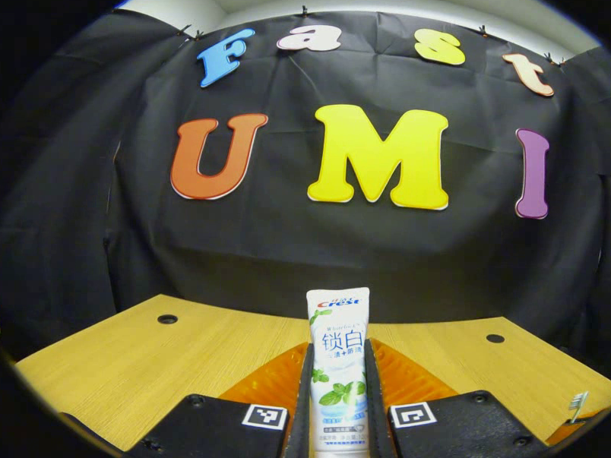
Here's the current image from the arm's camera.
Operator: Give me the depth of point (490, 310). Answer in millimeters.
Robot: 492 millimeters.
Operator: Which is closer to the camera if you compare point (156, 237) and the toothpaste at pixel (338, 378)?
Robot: The toothpaste at pixel (338, 378).
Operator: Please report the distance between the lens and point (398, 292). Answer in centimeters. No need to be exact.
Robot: 53 centimeters.
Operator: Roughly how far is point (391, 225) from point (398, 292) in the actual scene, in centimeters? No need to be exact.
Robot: 18 centimeters.
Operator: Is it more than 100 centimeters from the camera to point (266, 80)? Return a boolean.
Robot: False
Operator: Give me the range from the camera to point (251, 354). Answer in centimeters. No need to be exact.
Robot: 37 centimeters.
